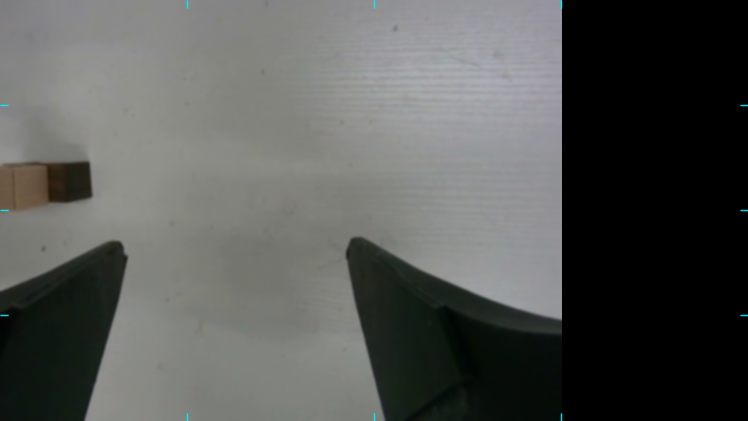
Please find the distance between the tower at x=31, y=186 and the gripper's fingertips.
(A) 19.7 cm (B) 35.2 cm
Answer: (A) 19.7 cm
